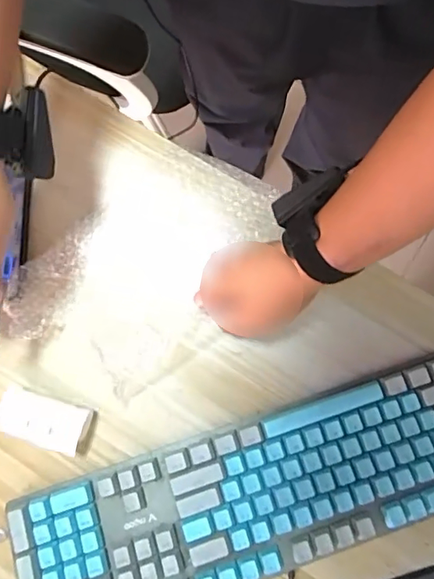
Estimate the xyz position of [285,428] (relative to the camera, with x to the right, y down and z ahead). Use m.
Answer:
(0.063, 0.126, 0.483)

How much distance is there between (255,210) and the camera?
517 millimetres

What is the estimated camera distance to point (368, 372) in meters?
0.516

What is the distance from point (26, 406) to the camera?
0.486m

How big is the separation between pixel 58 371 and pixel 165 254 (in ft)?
0.507

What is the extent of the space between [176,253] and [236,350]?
113 mm

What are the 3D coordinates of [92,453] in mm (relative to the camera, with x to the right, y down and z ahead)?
(-118, 154, 505)

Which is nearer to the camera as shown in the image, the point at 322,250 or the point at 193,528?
the point at 322,250

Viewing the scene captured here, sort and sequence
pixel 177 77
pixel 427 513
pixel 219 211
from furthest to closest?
pixel 177 77 > pixel 219 211 > pixel 427 513

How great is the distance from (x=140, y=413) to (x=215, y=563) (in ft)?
0.470

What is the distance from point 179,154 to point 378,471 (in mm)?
358

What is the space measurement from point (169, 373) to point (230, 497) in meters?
0.125

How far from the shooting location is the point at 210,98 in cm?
76.2

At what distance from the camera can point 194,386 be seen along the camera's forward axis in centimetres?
51.1

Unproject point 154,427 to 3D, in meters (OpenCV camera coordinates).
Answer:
(-0.059, 0.131, 0.508)

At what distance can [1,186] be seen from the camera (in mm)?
378

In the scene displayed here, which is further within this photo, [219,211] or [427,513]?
[219,211]

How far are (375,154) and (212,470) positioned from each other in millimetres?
304

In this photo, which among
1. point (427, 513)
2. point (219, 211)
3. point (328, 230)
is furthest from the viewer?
point (219, 211)

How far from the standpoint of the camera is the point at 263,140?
0.940 m

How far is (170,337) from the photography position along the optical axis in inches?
19.35

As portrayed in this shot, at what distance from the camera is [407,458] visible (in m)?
0.469

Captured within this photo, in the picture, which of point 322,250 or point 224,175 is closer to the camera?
point 322,250
